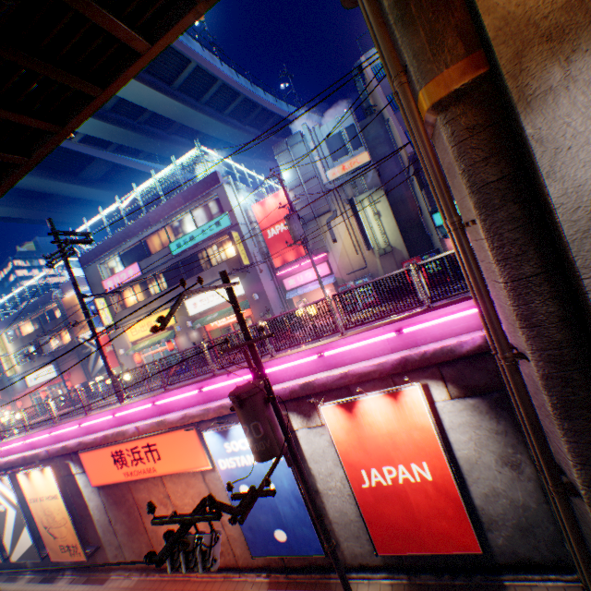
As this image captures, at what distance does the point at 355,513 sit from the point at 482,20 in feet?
37.5

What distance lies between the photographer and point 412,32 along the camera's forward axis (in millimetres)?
4719

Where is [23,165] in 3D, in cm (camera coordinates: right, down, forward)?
(-832, -397, 904)

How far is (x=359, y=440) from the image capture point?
777 centimetres

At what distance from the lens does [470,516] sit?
7113mm

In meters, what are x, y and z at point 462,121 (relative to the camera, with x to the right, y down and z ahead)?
(2.63, -2.75, 4.67)

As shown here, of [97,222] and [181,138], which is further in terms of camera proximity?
[97,222]

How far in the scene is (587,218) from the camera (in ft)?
13.2

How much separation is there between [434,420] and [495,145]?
21.1ft

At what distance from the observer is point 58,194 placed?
3575 centimetres

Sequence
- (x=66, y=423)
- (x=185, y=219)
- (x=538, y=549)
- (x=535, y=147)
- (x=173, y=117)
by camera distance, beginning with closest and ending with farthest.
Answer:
(x=535, y=147) → (x=538, y=549) → (x=66, y=423) → (x=185, y=219) → (x=173, y=117)

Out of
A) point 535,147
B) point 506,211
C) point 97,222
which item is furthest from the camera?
point 97,222

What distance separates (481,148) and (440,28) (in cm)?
192

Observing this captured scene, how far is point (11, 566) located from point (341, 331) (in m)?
23.6

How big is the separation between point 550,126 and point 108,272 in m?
30.4

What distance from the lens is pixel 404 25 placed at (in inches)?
188

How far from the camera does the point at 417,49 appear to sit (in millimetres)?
4730

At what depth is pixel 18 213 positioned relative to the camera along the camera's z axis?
36.5 m

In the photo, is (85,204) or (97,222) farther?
(97,222)

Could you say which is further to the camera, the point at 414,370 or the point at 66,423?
the point at 66,423

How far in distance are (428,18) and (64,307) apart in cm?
3897

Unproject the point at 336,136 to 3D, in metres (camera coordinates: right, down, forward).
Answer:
(2.73, -10.58, 19.62)

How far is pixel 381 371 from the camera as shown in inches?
307
